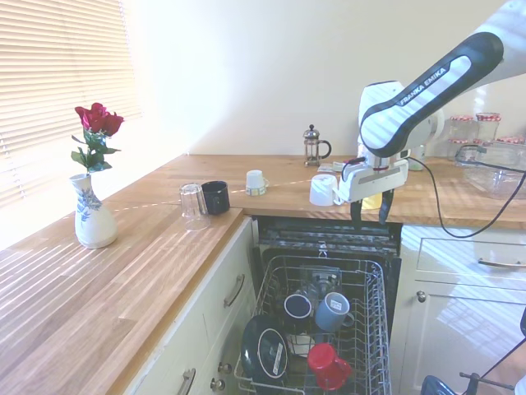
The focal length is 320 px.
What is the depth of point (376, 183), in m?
0.77
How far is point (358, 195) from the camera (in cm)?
75.1
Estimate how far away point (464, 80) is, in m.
0.47
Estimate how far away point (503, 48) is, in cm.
44.7
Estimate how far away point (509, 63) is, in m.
0.45
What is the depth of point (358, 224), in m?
0.79
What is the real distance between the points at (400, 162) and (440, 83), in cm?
29.3
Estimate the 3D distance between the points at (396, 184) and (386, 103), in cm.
28.8
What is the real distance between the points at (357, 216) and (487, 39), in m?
0.43
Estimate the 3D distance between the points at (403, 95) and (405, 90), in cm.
0.8
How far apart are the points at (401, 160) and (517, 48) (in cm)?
35.0
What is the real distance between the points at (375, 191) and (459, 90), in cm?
32.2
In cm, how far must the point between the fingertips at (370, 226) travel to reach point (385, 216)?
4.7
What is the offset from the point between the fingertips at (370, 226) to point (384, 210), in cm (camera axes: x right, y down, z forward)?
3.5, -4.2, -0.1
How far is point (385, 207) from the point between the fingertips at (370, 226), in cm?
6.2
